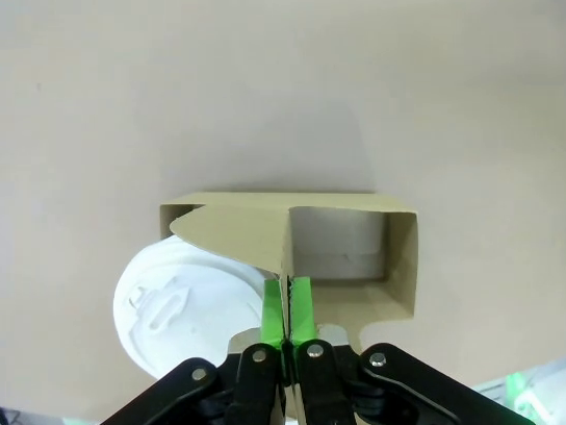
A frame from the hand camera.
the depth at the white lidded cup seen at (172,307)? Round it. 17 cm.
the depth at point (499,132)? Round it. 36 cm.
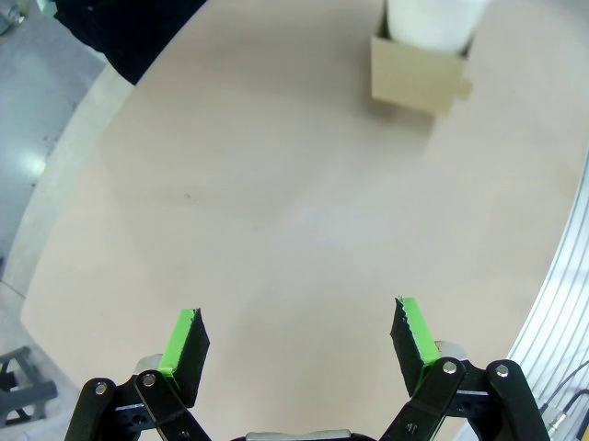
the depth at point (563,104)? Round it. 36 cm.
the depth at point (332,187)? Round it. 37 cm.
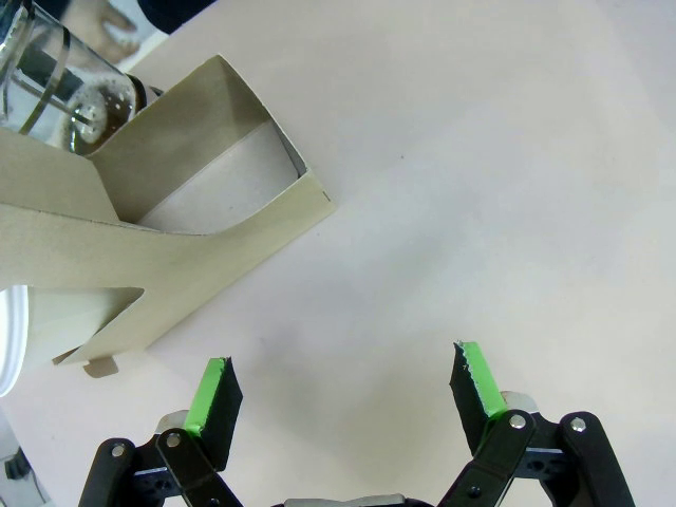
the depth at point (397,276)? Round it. 24 cm.
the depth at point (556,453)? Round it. 8 cm.
